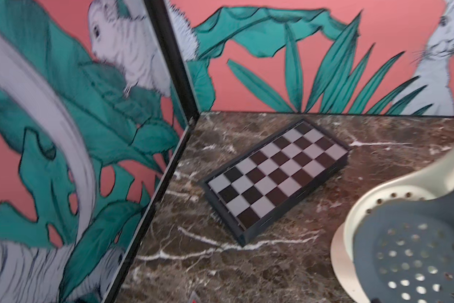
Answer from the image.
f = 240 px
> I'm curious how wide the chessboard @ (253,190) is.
about 12.8 cm
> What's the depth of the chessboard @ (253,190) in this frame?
about 39.2 cm
